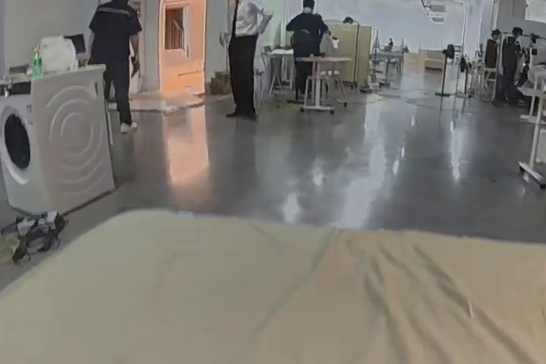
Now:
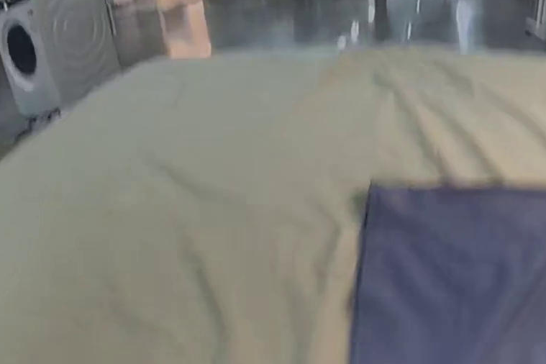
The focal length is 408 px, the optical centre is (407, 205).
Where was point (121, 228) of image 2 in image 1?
out of view
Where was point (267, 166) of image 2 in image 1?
out of view
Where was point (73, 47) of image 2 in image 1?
[68, 148]
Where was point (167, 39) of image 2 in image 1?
[168, 140]
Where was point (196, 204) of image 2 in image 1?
out of view
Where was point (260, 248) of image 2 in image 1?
out of view
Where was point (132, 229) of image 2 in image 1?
out of view
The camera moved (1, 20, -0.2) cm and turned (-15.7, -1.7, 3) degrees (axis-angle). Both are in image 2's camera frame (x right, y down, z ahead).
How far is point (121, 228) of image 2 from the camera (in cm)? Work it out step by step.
In image 1: out of view, so can't triangulate
Estimated depth ≈ 43.3 cm
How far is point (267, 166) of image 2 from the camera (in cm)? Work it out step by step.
In image 1: out of view, so can't triangulate
Estimated depth ≈ 54.4 cm
